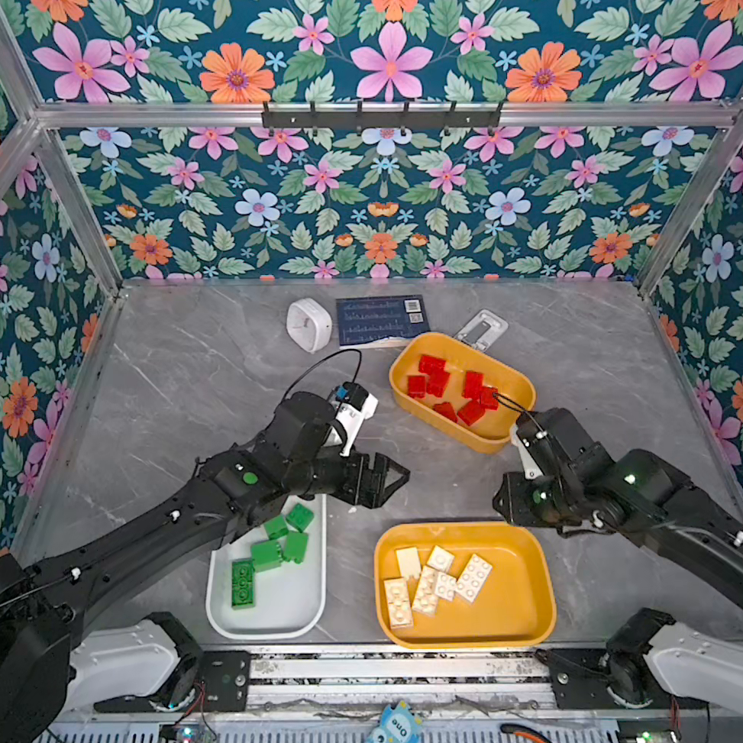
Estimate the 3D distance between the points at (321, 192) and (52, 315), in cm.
55.7
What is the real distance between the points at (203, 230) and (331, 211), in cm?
26.9
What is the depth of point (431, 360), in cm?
106.2
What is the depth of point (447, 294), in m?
1.205
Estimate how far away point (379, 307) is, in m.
1.165
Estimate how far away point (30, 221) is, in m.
0.973
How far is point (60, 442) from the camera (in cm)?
103.3
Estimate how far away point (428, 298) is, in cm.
119.4
